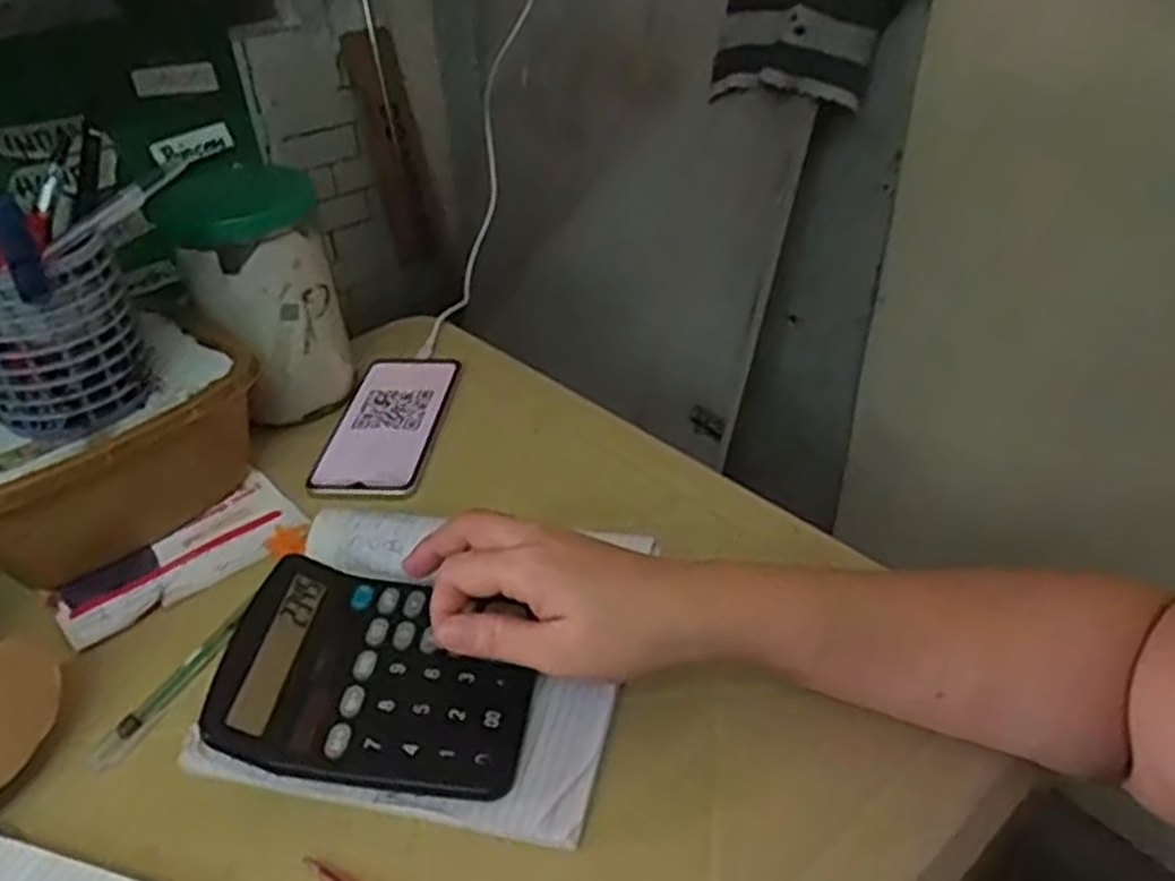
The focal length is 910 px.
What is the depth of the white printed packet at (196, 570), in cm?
56.3
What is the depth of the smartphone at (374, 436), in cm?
65.3
